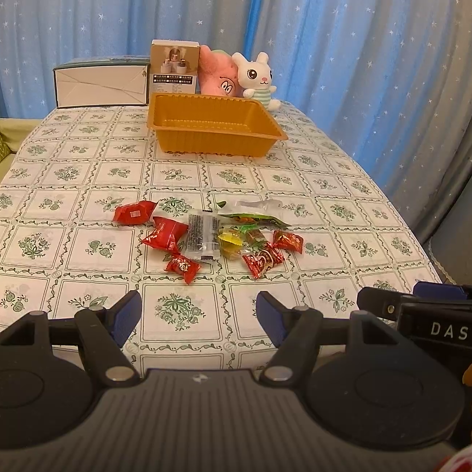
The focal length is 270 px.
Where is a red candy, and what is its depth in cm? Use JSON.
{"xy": [284, 240], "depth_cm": 36.4}
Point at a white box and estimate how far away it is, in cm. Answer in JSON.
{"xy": [118, 79], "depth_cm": 63.6}
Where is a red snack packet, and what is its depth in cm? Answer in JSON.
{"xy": [167, 234], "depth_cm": 33.1}
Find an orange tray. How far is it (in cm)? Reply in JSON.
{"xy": [205, 114], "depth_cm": 62.7}
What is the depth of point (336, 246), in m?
0.388
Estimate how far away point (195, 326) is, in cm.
27.8
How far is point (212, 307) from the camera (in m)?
0.298
